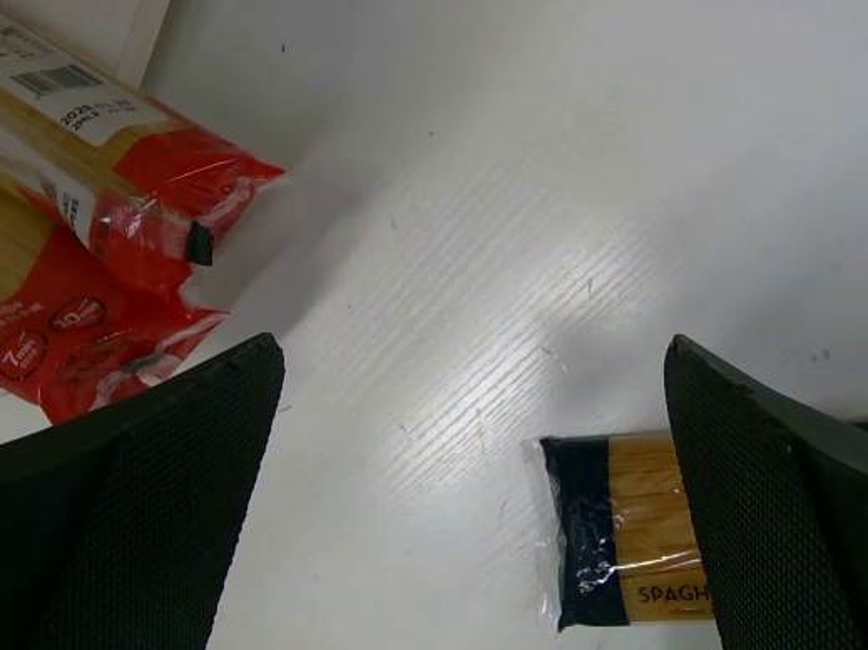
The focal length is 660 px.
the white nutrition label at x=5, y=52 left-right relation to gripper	Left.
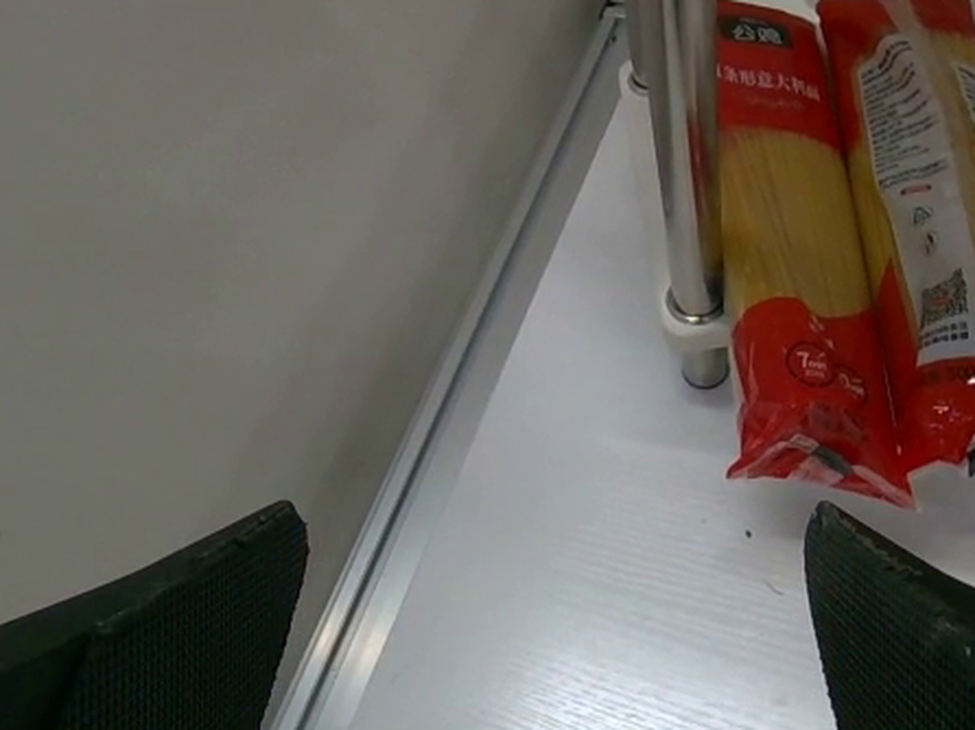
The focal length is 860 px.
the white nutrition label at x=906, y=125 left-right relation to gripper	Right.
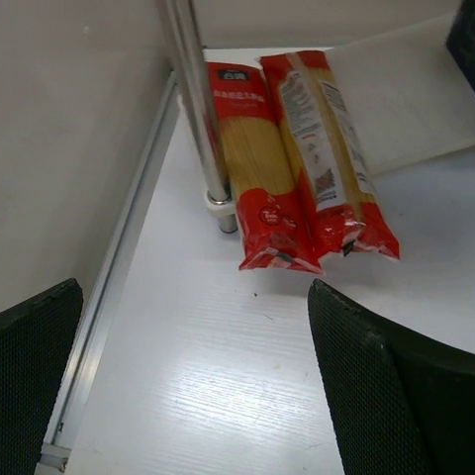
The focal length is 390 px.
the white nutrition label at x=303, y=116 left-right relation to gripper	Right.
